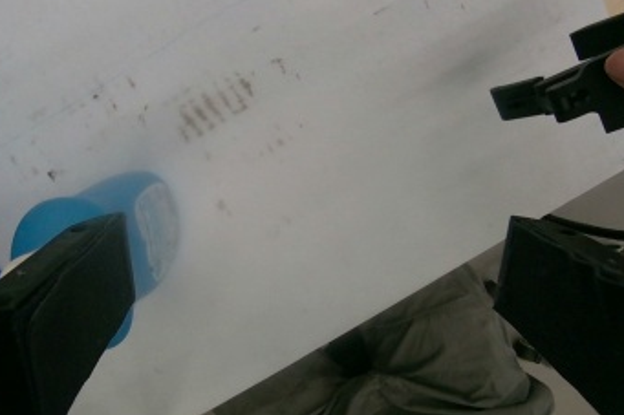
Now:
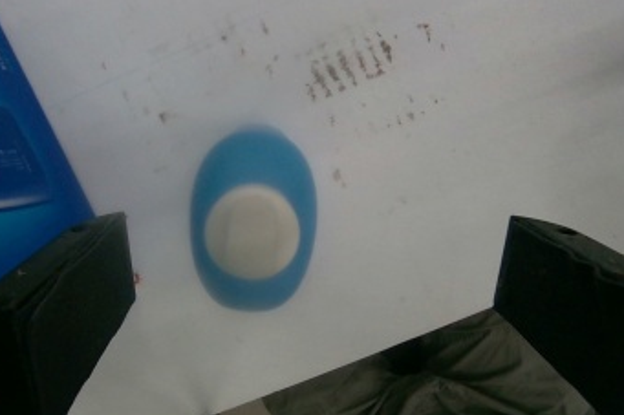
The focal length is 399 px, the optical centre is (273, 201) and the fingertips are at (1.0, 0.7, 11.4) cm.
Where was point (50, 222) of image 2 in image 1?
out of view
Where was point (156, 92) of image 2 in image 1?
[41, 153]
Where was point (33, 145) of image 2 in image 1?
out of view
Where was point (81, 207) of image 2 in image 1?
out of view
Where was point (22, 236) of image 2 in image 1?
out of view
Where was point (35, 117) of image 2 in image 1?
out of view
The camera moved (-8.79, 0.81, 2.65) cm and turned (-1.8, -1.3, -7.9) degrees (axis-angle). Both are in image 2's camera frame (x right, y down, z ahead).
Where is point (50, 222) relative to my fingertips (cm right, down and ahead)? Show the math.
Same point in image 1: out of view, so can't triangulate
Depth ≈ 26.3 cm
Right of the camera = (x - centre x) × depth / focal length = (50 - 273) × 26.3 / 399 = -14.7 cm
Down from the camera = (y - centre y) × depth / focal length = (222 - 201) × 26.3 / 399 = 1.4 cm
From the fingertips = (right, down, depth) - fingertips = (-14.7, 1.4, 26.3) - (1.0, 0.7, 11.4) = (-15.7, 0.7, 14.9) cm
Between the fingers? no
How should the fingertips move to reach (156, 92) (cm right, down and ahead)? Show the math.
Same point in image 1: (41, 153)
Lens distortion: small
Corrected for the turn = (41, 153) rotated by (1.8, 1.3, 7.9) degrees = (61, 110)
Shift in x = 61 - 156 = -95 px
Pixels from centre = 61 - 273 = -212 px
Depth = (focal length × move right - pixels from centre × move ahead) / shift = (399 × (-8.79) - (-212) × 2.65) / (-95) = (-3507.21 - (-561.8)) / (-95) = -2945.41 / (-95) = 31.0 cm
Right of the camera = (x - centre x) × depth / focal length = (156 - 273) × 31.0 / 399 = -9.1 cm
Down from the camera = (y - centre y) × depth / focal length = (92 - 201) × 31.0 / 399 = -8.5 cm
From the fingertips = (right, down, depth) - fingertips = (-9.1, -8.5, 31.0) - (1.0, 0.7, 11.4) = (-10.1, -9.2, 19.6) cm
Between the fingers? no
